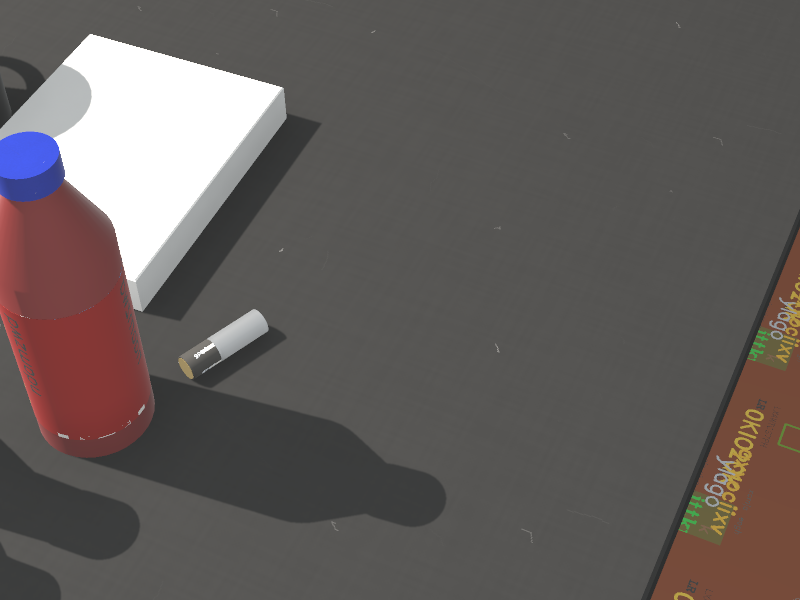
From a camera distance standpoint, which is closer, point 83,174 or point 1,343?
point 1,343

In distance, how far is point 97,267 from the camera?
61.2 centimetres

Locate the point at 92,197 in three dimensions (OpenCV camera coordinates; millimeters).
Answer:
(-175, -58, 785)

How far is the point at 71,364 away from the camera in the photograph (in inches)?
25.24

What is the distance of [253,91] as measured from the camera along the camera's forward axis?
846 millimetres

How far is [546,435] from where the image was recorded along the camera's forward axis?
70.2cm

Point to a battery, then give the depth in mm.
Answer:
[223, 344], 728 mm

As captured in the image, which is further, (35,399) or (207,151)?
(207,151)

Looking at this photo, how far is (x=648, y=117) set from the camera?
86.5 cm

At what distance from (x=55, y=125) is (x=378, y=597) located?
364mm

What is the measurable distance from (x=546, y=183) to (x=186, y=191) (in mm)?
213

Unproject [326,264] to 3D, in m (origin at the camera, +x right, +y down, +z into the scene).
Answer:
(-0.042, -0.020, 0.784)

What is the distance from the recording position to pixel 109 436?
27.06 inches

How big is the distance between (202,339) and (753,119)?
373mm

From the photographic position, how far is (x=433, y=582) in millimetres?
646

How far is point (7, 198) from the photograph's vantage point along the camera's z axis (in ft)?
1.92

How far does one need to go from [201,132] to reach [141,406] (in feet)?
0.66

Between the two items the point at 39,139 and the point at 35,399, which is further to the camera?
the point at 35,399
